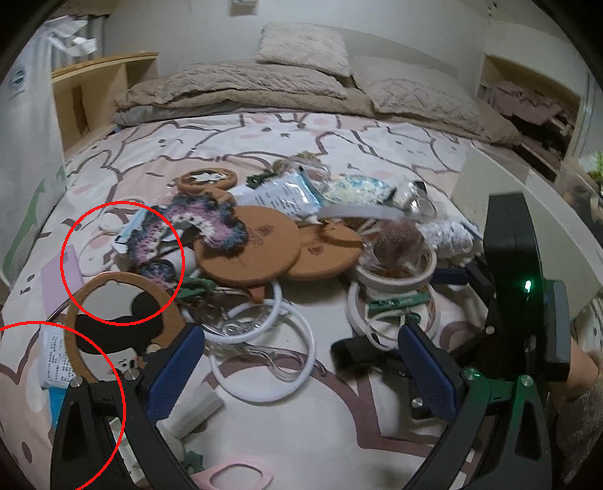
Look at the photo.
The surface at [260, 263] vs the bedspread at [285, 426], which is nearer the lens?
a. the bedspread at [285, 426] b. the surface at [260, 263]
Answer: a. the bedspread at [285, 426]
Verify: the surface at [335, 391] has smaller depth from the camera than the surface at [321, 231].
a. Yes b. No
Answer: a. Yes
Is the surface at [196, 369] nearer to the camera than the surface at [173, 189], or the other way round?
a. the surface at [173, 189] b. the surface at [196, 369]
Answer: b. the surface at [196, 369]
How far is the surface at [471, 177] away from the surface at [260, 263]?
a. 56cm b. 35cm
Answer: b. 35cm
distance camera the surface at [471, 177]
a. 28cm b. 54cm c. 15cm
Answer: a. 28cm
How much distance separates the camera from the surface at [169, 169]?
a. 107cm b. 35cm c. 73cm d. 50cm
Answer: b. 35cm
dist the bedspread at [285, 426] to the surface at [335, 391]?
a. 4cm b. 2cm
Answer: a. 4cm
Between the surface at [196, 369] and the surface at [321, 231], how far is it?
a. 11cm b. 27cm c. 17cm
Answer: c. 17cm
